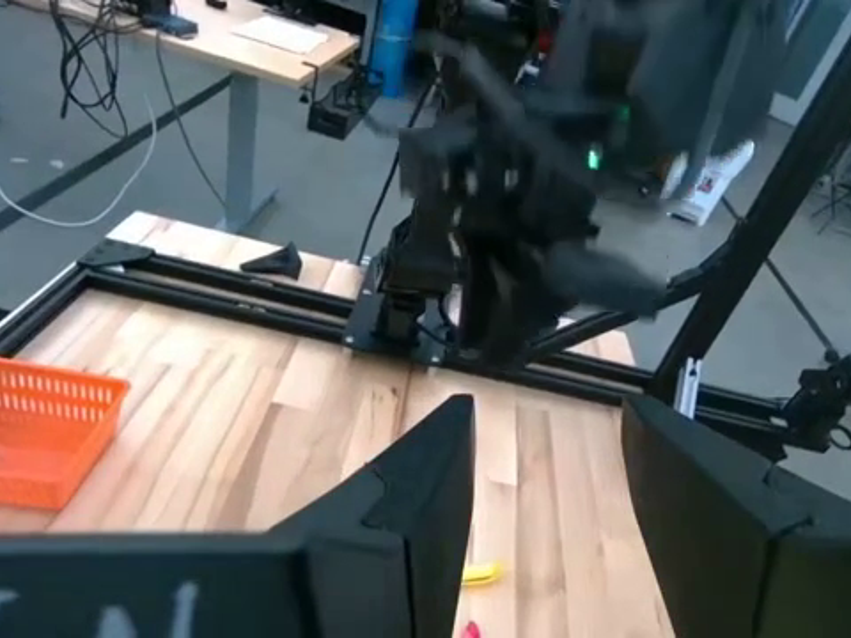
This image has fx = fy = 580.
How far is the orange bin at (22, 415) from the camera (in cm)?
50.2
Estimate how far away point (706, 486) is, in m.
0.073
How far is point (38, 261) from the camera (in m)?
1.914
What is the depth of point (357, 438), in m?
0.619
